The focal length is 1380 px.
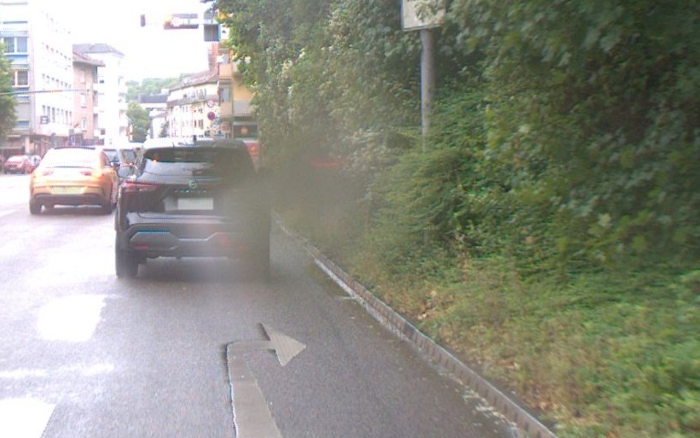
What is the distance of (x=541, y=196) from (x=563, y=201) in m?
0.38

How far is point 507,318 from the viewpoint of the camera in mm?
9793

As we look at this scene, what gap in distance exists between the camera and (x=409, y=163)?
12735 millimetres

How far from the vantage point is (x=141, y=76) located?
15.1 metres

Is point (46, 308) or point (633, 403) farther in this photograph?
point (46, 308)

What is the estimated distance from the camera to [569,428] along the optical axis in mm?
7011

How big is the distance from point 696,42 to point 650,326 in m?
1.49

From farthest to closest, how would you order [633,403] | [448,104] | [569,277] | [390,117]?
1. [390,117]
2. [448,104]
3. [569,277]
4. [633,403]

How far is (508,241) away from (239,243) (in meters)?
5.50

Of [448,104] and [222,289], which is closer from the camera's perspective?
[448,104]

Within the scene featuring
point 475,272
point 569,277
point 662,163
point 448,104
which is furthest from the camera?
point 448,104

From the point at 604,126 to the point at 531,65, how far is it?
3.66 ft

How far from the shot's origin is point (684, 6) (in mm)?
7751

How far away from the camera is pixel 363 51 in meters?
14.0

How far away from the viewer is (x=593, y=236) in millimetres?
7801

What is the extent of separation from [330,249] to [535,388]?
10131 millimetres

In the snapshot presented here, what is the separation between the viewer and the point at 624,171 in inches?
335

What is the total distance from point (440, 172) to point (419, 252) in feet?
2.47

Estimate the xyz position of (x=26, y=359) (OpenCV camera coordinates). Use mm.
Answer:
(-2347, 969, 9925)

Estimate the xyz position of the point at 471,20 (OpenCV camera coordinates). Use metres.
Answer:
(0.78, -1.22, 8.91)

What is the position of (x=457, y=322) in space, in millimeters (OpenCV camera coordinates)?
(804, 737, 10516)

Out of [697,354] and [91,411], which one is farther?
[91,411]

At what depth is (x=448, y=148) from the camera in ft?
41.0
